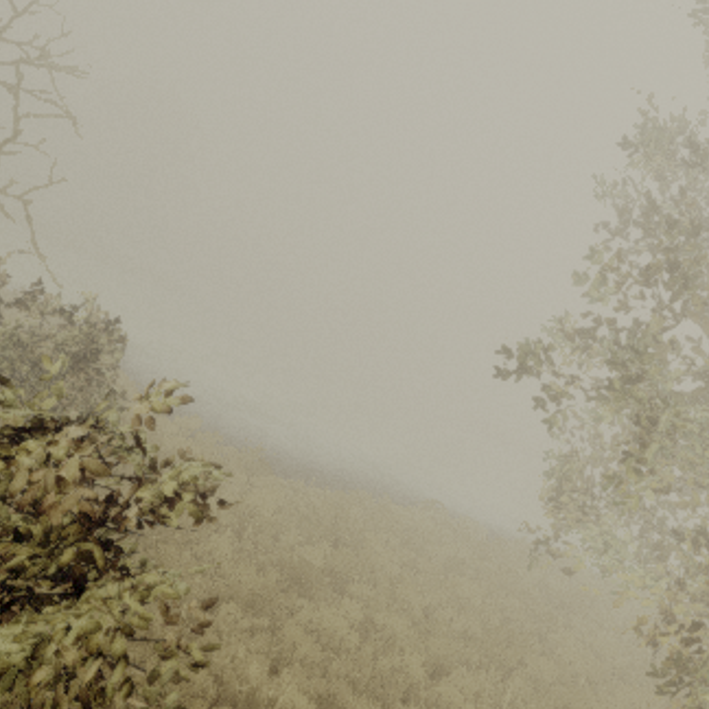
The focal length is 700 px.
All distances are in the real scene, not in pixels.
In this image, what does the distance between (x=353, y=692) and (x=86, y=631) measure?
5197 millimetres

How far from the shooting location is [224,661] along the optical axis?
7349 millimetres

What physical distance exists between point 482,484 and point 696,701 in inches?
1010

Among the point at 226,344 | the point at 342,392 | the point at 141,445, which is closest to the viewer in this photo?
the point at 141,445

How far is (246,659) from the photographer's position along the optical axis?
24.7 feet

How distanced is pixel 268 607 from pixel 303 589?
1.24 meters

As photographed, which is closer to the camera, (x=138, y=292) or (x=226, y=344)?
(x=226, y=344)

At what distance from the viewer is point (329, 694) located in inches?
309

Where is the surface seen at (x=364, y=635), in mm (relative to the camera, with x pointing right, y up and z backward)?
(199, -3782, -9816)

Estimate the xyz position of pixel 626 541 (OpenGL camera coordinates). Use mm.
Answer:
(4413, -3005, -10986)

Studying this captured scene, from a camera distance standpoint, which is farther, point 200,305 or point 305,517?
point 200,305

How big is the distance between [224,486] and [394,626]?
4.95 m

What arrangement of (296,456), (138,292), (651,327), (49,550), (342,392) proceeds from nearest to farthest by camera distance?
1. (49,550)
2. (651,327)
3. (296,456)
4. (342,392)
5. (138,292)

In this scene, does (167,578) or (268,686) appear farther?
(268,686)

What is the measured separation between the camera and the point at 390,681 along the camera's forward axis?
29.0ft

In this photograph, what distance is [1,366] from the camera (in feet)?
34.4

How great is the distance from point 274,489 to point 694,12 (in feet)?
34.3

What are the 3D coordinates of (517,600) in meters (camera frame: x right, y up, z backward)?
(3.17, -4.68, -13.40)

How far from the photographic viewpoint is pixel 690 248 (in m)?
7.87
